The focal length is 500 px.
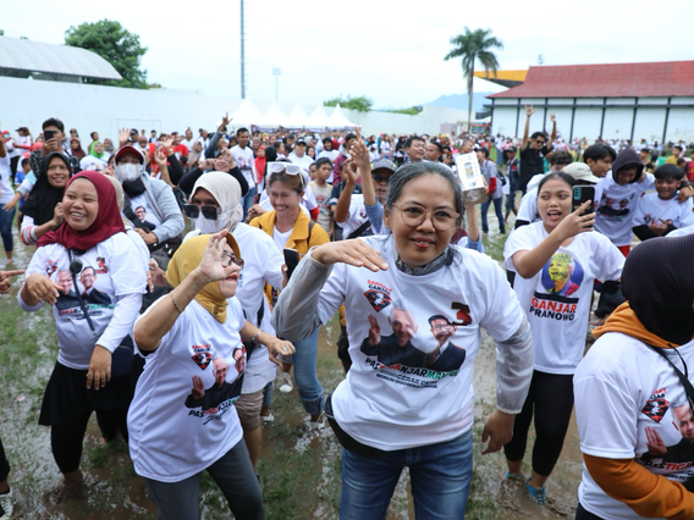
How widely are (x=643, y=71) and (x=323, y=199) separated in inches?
1975

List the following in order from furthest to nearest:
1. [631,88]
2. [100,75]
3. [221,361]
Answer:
1. [631,88]
2. [100,75]
3. [221,361]

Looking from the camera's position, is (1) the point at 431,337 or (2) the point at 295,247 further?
(2) the point at 295,247

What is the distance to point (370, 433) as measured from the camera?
193 centimetres

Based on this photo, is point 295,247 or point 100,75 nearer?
point 295,247

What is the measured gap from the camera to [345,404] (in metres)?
2.04

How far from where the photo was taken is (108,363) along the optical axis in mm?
2666

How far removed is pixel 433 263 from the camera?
192cm

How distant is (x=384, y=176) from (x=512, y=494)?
9.13ft

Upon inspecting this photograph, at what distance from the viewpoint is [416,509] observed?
2140 mm

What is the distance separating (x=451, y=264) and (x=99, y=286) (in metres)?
2.06

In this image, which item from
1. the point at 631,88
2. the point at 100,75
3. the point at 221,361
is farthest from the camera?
the point at 631,88

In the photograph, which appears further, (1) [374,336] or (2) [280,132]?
(2) [280,132]

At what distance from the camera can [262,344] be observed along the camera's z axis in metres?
2.83

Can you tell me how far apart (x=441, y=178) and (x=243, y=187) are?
2.83 m

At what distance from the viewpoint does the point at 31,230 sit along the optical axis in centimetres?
408

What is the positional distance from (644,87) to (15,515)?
170 ft

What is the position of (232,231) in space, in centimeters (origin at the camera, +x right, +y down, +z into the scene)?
(-74, -19, 325)

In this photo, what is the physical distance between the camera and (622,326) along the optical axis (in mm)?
1907

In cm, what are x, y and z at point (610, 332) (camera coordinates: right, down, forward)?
(100, 28, 194)

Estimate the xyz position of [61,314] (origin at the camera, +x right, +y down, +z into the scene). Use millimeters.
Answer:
(-1638, 312, 2859)

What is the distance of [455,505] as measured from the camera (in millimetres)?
1984

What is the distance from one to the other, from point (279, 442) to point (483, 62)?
5538 centimetres
